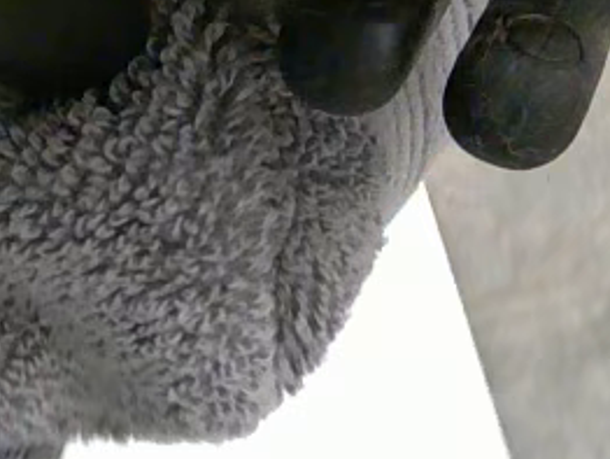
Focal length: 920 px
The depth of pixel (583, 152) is 65.3 centimeters.
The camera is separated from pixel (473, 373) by 63.4 centimeters.
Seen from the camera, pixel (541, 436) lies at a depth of 63.3 centimeters.
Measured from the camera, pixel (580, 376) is 62.8 centimeters away.
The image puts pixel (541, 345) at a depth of 64.5 centimeters.
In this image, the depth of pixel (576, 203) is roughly 65.0 centimeters.
